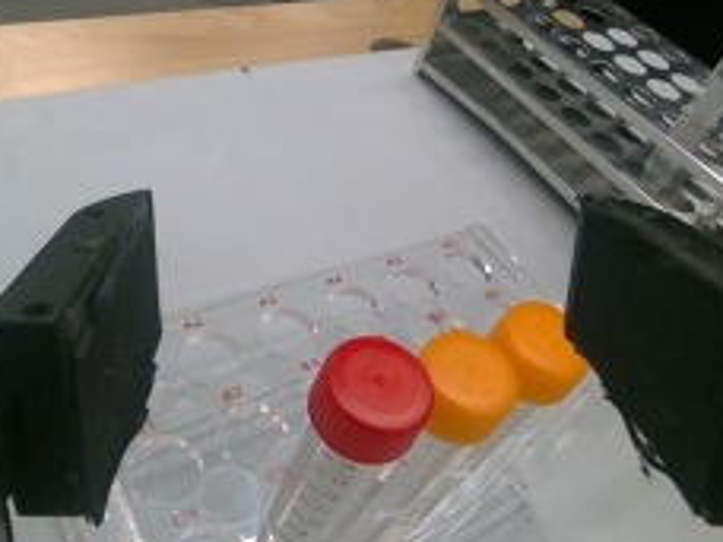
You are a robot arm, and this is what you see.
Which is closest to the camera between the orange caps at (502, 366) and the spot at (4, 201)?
the orange caps at (502, 366)

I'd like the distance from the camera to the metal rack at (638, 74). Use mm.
375 mm

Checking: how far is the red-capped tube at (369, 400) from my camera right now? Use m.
0.120 m

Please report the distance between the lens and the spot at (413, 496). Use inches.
6.6 in

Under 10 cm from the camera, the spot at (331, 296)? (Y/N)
N

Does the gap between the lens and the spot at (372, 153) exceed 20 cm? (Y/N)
Y

